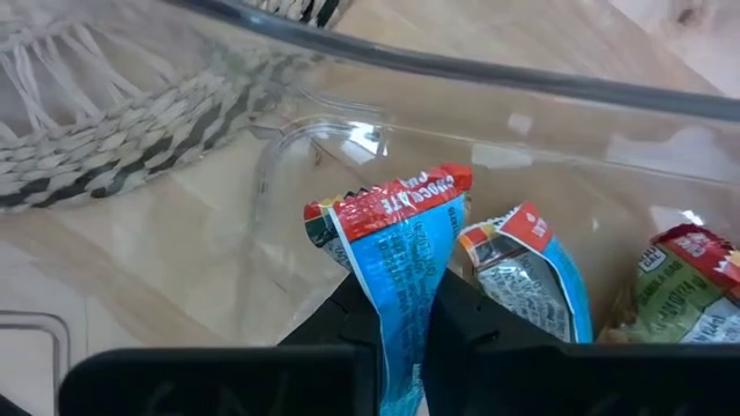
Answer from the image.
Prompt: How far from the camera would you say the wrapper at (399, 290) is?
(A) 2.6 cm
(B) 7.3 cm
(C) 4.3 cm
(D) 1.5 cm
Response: B

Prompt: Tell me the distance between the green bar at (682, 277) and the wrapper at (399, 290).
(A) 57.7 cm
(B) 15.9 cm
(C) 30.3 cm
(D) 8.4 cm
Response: D

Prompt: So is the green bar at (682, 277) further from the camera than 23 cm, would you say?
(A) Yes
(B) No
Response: B

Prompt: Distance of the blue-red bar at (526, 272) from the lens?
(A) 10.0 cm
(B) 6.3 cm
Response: A

